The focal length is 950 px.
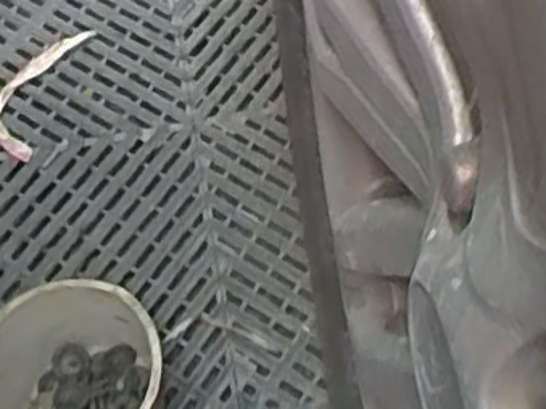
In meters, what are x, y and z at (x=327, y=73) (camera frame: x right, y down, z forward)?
(0.020, -0.048, 0.342)

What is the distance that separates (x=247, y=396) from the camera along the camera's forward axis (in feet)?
1.79

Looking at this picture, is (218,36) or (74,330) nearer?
(74,330)

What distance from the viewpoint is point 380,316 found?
406 millimetres

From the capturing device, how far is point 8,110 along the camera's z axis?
62.2 cm

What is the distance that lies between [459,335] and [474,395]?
0.044 ft

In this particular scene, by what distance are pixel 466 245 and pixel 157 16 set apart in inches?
18.69

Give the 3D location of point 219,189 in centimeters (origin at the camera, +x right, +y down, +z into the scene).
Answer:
(-3.3, -1.0, 59.6)

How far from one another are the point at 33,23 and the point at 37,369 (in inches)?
10.11

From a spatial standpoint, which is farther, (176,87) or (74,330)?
(176,87)

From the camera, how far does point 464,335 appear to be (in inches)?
8.40

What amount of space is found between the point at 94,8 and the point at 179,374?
265 mm

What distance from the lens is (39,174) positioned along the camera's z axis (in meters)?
0.60

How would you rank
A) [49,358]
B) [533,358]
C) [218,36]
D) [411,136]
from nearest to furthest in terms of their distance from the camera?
[533,358] < [411,136] < [49,358] < [218,36]

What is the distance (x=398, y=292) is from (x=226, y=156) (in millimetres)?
222

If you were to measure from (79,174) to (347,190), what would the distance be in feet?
0.79

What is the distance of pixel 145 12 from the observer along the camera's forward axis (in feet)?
2.15

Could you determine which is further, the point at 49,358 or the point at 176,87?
the point at 176,87

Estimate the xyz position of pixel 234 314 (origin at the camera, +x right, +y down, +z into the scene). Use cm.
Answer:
(-2.3, 6.5, 56.2)

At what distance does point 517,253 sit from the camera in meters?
0.20

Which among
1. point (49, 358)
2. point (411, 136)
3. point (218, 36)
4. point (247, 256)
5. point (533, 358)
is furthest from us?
point (218, 36)

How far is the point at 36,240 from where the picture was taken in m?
0.59

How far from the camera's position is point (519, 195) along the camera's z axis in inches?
7.81
